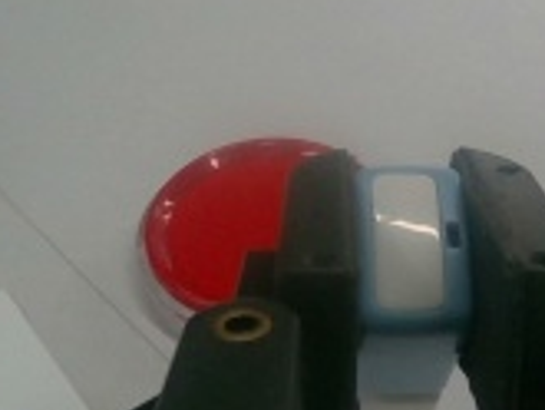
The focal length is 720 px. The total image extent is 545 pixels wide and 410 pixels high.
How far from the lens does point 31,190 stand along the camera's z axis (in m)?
0.269

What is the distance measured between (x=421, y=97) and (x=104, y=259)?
0.449ft

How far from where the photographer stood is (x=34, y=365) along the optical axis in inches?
8.46

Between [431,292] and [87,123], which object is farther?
[87,123]

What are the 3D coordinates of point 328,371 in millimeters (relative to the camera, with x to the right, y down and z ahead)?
(6, 18, 77)

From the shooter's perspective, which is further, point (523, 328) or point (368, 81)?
point (368, 81)

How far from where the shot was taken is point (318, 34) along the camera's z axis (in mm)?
324

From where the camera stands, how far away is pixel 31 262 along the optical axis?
24.3 centimetres

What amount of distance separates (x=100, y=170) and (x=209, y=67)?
7.1 centimetres

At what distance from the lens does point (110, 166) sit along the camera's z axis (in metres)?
0.273

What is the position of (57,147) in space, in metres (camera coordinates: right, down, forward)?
(-0.082, -0.023, 0.285)

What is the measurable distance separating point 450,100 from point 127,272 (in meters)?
0.141

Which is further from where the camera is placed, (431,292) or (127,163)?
(127,163)

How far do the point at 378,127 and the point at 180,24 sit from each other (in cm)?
12.0

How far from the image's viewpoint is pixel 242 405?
61 mm

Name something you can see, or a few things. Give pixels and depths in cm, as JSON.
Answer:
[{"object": "small light-blue stamp", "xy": [407, 252], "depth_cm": 8.8}]

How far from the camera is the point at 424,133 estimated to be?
0.884 feet

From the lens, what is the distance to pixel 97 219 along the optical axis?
25.4 cm
